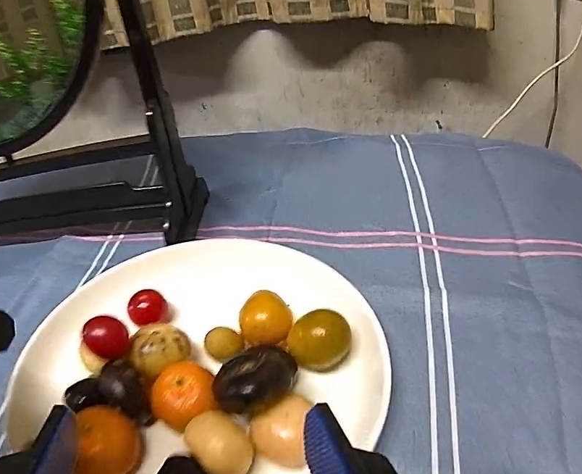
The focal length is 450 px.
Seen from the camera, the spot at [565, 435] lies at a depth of 22.1 cm.
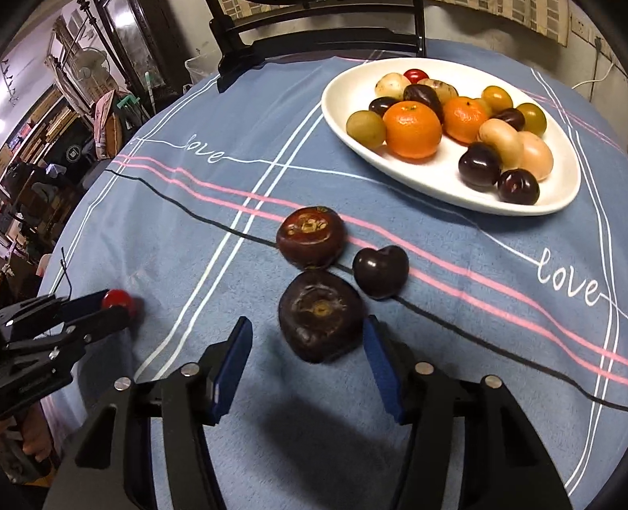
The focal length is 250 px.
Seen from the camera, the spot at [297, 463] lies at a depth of 9.8 cm.
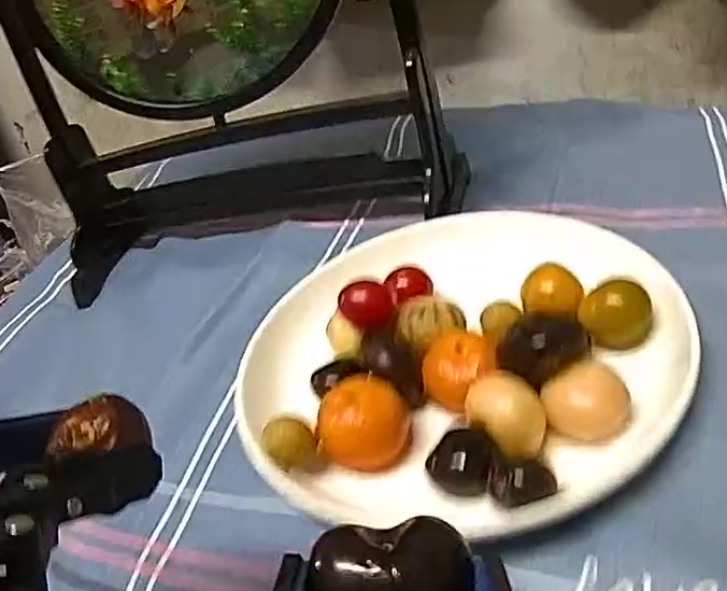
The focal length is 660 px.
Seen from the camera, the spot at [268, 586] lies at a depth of 29.5 cm.
